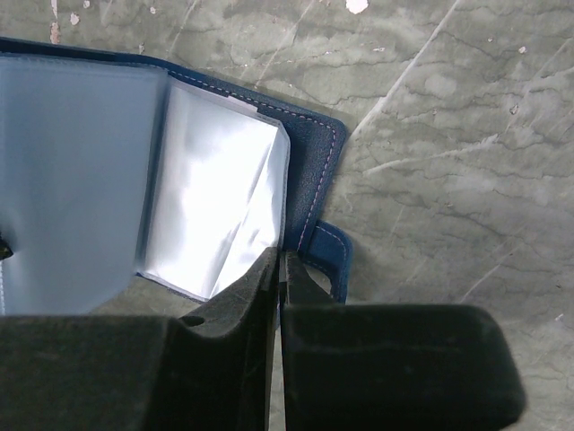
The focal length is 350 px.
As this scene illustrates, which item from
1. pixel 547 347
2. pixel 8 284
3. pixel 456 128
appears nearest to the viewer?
pixel 8 284

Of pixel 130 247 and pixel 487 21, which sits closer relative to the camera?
pixel 487 21

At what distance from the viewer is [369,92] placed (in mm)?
125

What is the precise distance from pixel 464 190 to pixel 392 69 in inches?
2.01

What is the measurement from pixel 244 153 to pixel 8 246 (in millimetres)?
79

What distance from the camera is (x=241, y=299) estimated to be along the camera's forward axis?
0.090 meters

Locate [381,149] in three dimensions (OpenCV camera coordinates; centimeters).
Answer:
(3.3, -2.4, 13.1)

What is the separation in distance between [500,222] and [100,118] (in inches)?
5.64

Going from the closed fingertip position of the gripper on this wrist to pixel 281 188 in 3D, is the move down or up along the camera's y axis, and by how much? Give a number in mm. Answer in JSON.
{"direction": "up", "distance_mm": 26}

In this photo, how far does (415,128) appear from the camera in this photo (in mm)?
126

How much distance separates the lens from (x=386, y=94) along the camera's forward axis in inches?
4.90

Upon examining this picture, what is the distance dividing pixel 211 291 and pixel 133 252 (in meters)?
0.038

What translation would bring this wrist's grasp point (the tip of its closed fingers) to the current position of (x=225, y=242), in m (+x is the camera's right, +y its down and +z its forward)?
(-0.026, -0.004, 0.002)

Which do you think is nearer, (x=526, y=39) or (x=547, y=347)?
(x=526, y=39)

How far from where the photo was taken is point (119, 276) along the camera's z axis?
0.481ft

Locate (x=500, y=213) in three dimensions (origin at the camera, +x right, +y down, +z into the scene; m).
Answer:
(0.076, 0.000, 0.130)

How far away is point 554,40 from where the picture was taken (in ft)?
0.356

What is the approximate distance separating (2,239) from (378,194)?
0.399 feet

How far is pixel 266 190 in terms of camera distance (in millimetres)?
139

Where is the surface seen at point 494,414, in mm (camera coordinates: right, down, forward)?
(16, 16, 28)

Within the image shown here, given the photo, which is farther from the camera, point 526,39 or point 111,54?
point 111,54

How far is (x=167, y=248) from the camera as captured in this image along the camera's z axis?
15.9cm

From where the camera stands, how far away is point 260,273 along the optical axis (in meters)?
0.112

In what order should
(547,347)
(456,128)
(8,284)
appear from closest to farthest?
(8,284) < (456,128) < (547,347)

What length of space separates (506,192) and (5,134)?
154mm

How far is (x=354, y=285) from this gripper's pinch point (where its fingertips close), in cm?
3.3

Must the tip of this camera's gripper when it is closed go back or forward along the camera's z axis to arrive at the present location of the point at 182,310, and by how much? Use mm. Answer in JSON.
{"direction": "forward", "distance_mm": 29}
